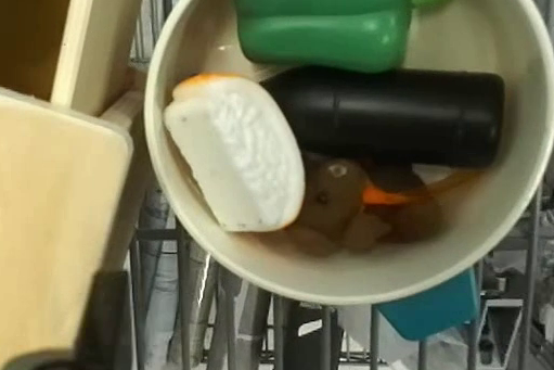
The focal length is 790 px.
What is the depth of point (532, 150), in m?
0.254
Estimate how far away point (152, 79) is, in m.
0.251
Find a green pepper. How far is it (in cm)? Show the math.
Pixel: (323, 10)
Edge pixels: (235, 4), (441, 4)
Size in the image = 441 - 235 = 206 px
Physical size ≈ 6.9 cm
Distance = focal length * physical size / size in the image = 790 * 6.9 / 206 = 26.5 cm
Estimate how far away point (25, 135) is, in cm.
20.9
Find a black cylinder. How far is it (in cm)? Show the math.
Pixel: (401, 115)
Edge pixels: (284, 115), (504, 120)
Size in the image = sqrt((504 - 284)^2 + (120 - 115)^2) = 220 px
Physical size ≈ 7.4 cm
Distance = focal length * physical size / size in the image = 790 * 7.4 / 220 = 26.6 cm
